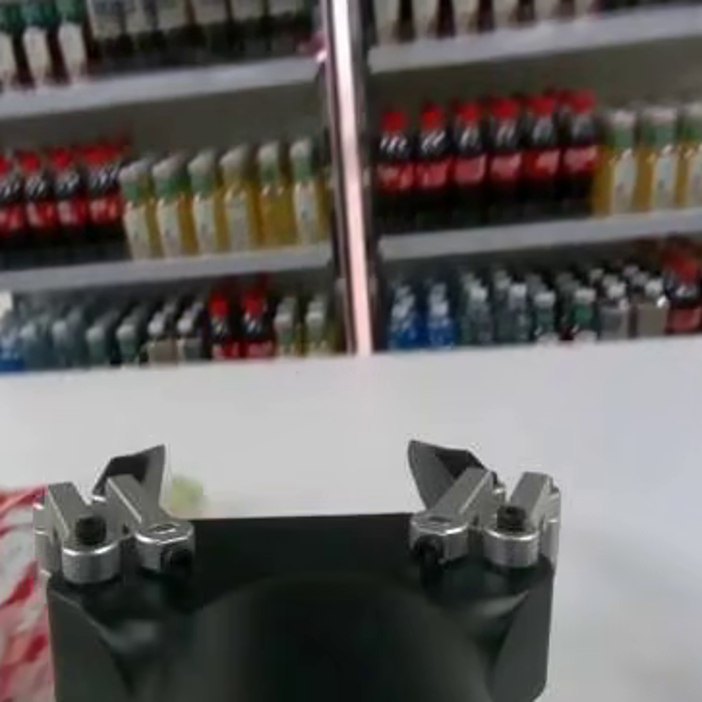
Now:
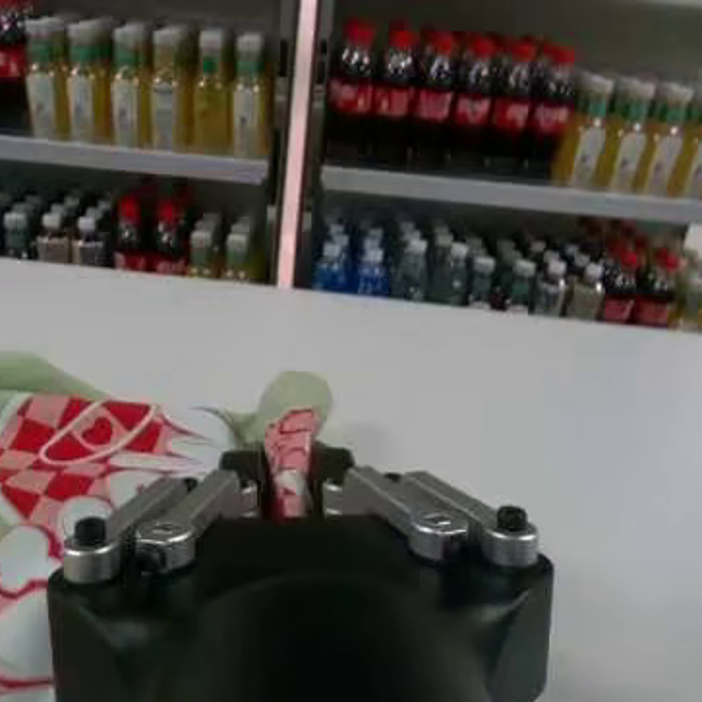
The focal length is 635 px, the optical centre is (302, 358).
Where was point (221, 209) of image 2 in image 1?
[296, 293]
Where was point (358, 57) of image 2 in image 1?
[396, 141]
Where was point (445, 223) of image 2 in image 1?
[503, 268]
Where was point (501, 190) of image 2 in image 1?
[547, 230]
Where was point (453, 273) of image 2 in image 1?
[516, 313]
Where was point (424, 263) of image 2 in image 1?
[487, 308]
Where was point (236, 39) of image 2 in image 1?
[289, 149]
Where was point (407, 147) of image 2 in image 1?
[452, 210]
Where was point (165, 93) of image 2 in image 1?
[236, 205]
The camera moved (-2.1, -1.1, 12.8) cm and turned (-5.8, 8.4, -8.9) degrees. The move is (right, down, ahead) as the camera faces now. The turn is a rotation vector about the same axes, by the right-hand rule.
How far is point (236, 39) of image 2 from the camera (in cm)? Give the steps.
Same point in image 1: (289, 149)
Lens distortion: small
With the camera's turn undone = (289, 149) rotated by (5.8, -8.4, 8.9) degrees = (232, 66)
Disparity in y = 66 - 39 = 27 px
Pixels from centre = 66 - 358 = -292 px
Depth = (focal length * move down - pixels from centre * move ahead) / disparity = (635 * (-1.1) - (-292) * 12.8) / 27 = (-698.5 - (-3737.6)) / 27 = 3039.1 / 27 = 112.6 cm
